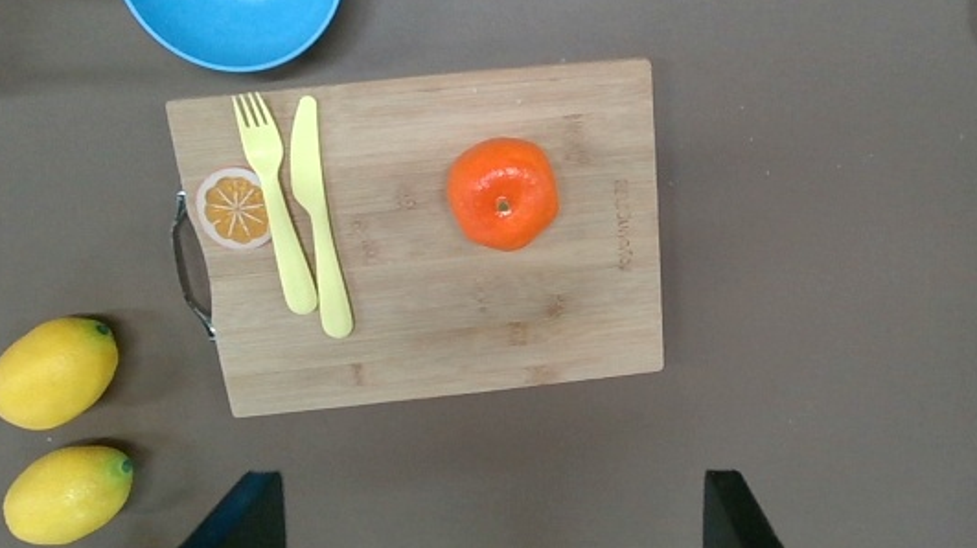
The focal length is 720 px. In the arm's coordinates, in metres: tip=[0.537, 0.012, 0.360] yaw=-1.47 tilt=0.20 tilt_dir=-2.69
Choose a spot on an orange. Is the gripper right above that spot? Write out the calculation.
Orange: pixel (501, 186)
Going straight down, the gripper lands at: (491, 188)
Error right in the image ≈ 0.007 m
Error up in the image ≈ 0.001 m
Image right, in the arm's axes = (cos(yaw), sin(yaw)) = (cos(-1.47), sin(-1.47)) = (0.101, -0.995)
Image up, in the arm's axes = (-sin(yaw), cos(yaw)) = (0.995, 0.101)
Move = error right × image right + error up × image up = 0.007 × (0.101, -0.995) + 0.001 × (0.995, 0.101) = (0.002, -0.007) m
Goal = tip + move = (0.537, 0.012) + (0.002, -0.007) = (0.539, 0.005) m
Distance to move = √(0.002² + (-0.007)²) = 0.007 m
Lined up (within 0.02 m)? 0.007 < 0.02, so yes
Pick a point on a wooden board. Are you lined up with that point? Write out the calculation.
Wooden board: pixel (455, 315)
Going straight down, the gripper lands at: (491, 188)
Error right in the image ≈ -0.029 m
Error up in the image ≈ -0.108 m
Image right, in the arm's axes = (cos(yaw), sin(yaw)) = (cos(-1.47), sin(-1.47)) = (0.101, -0.995)
Image up, in the arm's axes = (-sin(yaw), cos(yaw)) = (0.995, 0.101)
Move = error right × image right + error up × image up = -0.029 × (0.101, -0.995) + (-0.108) × (0.995, 0.101) = (-0.110, 0.018) m
Goal = tip + move = (0.537, 0.012) + (-0.110, 0.018) = (0.427, 0.030) m
Distance to move = √((-0.110)² + 0.018²) = 0.111 m
Lined up (within 0.02 m)? 0.111 ≥ 0.02, so no
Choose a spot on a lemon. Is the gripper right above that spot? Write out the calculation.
Lemon: pixel (54, 374)
Going straight down, the gripper lands at: (491, 188)
Error right in the image ≈ -0.295 m
Error up in the image ≈ -0.120 m
Image right, in the arm's axes = (cos(yaw), sin(yaw)) = (cos(-1.47), sin(-1.47)) = (0.101, -0.995)
Image up, in the arm's axes = (-sin(yaw), cos(yaw)) = (0.995, 0.101)
Move = error right × image right + error up × image up = -0.295 × (0.101, -0.995) + (-0.120) × (0.995, 0.101) = (-0.149, 0.281) m
Goal = tip + move = (0.537, 0.012) + (-0.149, 0.281) = (0.388, 0.293) m
Distance to move = √((-0.149)² + 0.281²) = 0.318 m
Lined up (within 0.02 m)? 0.318 ≥ 0.02, so no
